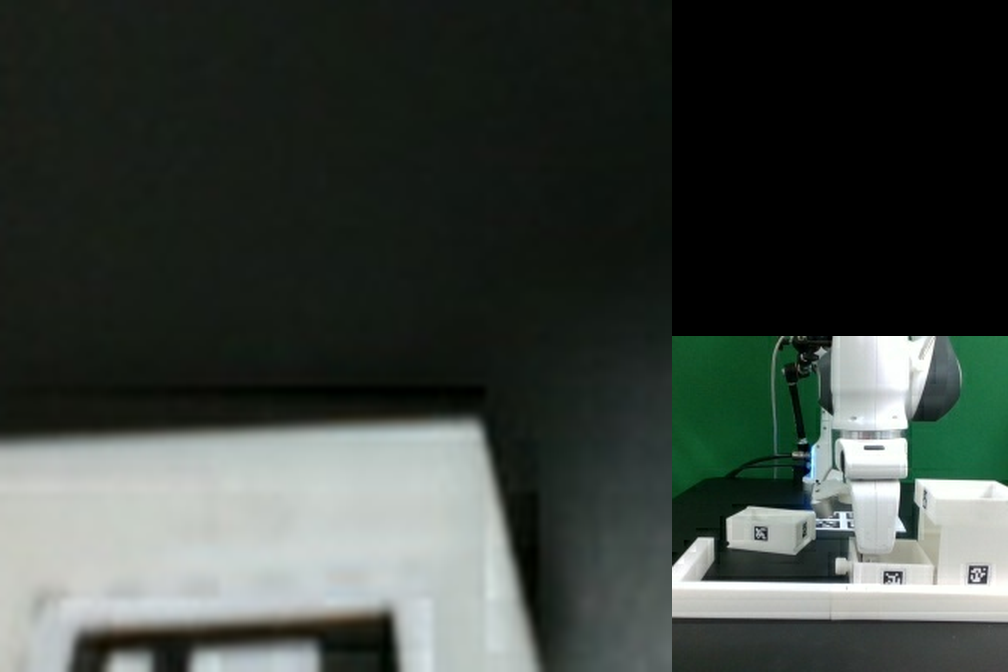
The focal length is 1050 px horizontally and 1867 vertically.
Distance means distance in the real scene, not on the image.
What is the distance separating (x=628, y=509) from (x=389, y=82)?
0.091ft

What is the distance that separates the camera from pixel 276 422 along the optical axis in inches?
3.28

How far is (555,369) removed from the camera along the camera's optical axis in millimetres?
83

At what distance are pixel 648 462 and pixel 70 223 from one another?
4.7 centimetres

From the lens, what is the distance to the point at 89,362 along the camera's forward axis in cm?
8.2

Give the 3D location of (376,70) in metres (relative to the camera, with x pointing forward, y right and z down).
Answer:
(0.078, 0.003, -0.011)

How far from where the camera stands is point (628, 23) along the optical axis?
7.8 centimetres

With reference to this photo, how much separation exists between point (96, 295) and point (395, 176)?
24mm

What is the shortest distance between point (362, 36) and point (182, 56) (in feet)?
0.044

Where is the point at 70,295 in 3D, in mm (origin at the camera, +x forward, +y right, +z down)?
(81, -21, -2)

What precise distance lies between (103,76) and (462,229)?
2.8cm

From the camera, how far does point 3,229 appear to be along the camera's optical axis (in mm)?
80

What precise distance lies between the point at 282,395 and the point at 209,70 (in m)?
0.015

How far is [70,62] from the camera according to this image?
7.8cm

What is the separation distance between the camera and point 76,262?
0.081 meters

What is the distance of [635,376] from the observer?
3.27 inches

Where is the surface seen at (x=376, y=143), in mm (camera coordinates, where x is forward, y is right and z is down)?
(79, 3, -8)

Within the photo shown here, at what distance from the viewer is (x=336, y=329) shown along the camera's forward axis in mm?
82
